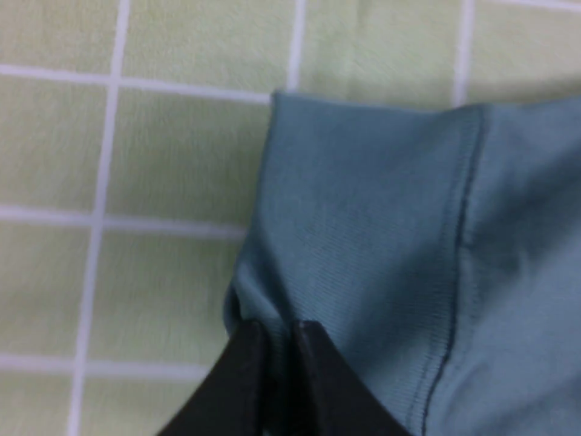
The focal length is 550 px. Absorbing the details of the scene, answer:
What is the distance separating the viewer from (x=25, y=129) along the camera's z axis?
0.464 ft

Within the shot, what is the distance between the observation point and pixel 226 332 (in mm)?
143

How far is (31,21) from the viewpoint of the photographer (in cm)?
14.5

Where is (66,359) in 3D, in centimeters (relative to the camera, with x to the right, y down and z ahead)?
(-5.7, 3.6, 13.7)

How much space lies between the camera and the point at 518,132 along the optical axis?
146 millimetres

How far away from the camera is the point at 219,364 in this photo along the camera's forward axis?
0.309 ft

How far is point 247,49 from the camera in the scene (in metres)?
0.152

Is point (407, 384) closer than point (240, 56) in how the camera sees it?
Yes

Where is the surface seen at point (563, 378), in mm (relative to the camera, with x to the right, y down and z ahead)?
(68, 40, 141)

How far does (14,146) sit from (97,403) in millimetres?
70

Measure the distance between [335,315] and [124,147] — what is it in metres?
0.071

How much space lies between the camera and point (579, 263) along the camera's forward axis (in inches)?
5.54

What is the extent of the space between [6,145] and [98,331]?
5.4 centimetres

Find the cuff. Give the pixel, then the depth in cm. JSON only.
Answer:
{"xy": [361, 200], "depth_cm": 13.8}

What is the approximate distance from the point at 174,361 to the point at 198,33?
0.089m

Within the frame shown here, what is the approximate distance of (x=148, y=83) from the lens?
14.7cm
